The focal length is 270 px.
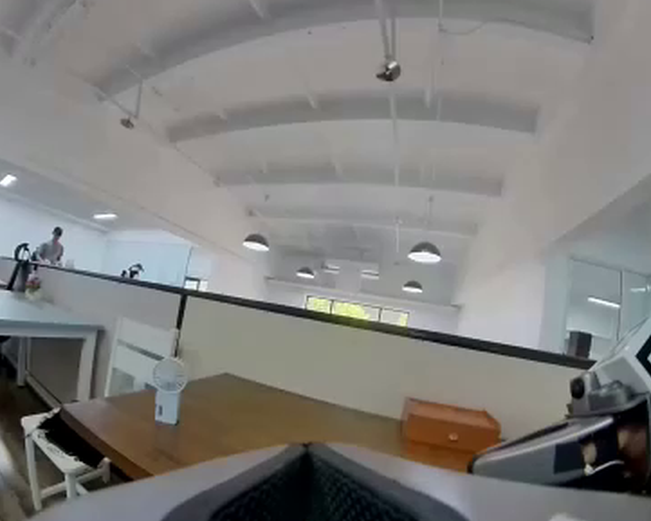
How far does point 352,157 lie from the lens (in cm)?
431.1

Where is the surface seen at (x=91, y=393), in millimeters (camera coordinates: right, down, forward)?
(-1244, 655, 1026)

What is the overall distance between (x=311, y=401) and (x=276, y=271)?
19.805 ft

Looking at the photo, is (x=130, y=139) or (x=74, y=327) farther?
(x=130, y=139)

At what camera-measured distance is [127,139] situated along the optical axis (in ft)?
11.493

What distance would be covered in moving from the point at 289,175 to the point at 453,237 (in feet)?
11.165

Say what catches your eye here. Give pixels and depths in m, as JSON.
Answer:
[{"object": "fan", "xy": [170, 393], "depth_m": 0.432}]

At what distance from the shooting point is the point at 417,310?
598.7 centimetres

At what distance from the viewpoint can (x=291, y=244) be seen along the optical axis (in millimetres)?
6734

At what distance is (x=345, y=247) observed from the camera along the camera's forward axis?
22.083ft

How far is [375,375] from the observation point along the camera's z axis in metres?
0.781

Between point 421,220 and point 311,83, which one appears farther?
point 421,220

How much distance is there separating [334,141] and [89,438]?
431.3cm

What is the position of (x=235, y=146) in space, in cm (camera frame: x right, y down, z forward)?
(-144.9, -191.2, 431.3)

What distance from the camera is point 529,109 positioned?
2795 millimetres

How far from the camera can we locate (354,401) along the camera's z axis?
77.2cm

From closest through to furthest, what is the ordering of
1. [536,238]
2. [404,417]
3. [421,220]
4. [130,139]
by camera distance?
[404,417], [536,238], [130,139], [421,220]

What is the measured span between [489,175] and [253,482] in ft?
16.305
